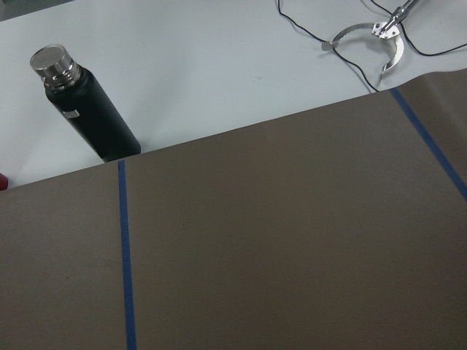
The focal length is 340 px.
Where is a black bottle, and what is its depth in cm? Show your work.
Location: (87, 109)
Opposite edges: (67, 120), (103, 89)
Apparent span = sqrt((103 - 67)**2 + (120 - 89)**2) = 48 px
Actual span ~ 6.3 cm
Depth = focal length * actual span / apparent span = 340 * 6.3 / 48 = 44.6 cm
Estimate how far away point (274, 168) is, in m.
0.41
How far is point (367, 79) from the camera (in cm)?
56.1
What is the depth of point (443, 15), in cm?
59.9
